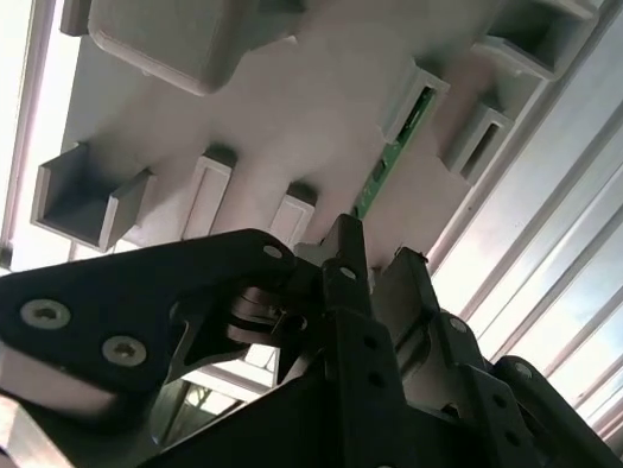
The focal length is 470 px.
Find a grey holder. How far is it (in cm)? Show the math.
Position in the image: (80, 207)
Endpoints: (38, 176), (137, 216)
Span in pixels = sqrt((137 - 38)^2 + (216 - 176)^2) = 107 px
True span: about 5.1 cm
Depth = focal length * true span / span in pixels = 470 * 5.1 / 107 = 22.4 cm
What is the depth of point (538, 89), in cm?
23.4
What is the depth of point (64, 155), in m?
0.23
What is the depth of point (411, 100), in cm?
21.1
